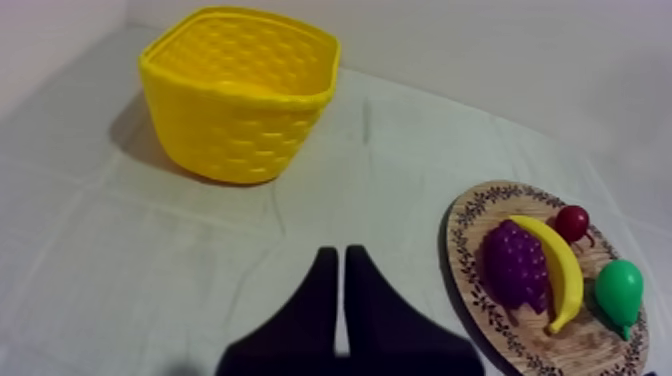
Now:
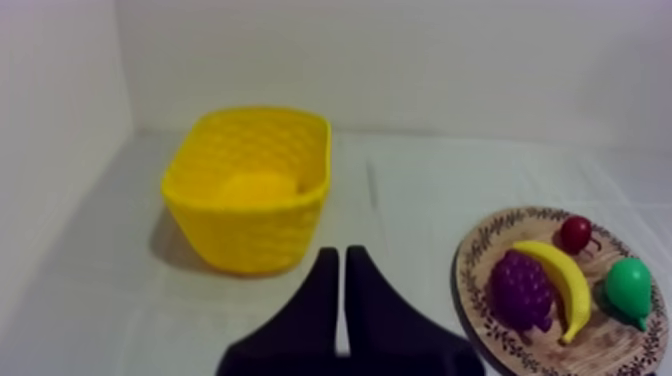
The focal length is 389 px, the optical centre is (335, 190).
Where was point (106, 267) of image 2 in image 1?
[57, 148]
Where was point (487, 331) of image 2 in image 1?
[474, 300]
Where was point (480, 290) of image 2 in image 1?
[470, 254]
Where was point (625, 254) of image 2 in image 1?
[614, 259]
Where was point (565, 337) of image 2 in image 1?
[552, 326]
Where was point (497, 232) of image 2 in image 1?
[493, 201]
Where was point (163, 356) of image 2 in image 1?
[96, 255]
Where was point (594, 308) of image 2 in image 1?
[582, 304]
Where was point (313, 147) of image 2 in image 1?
[315, 65]
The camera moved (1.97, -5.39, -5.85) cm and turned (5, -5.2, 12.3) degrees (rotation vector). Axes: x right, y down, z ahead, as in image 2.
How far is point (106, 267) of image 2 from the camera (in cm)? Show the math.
Match in image 1: (57, 148)
Lens distortion: too large to triangulate
Estimated depth ≈ 44.5 cm
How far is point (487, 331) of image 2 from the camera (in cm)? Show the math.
Match in image 1: (474, 300)
Lens distortion: too large to triangulate
Estimated depth ≈ 38.2 cm
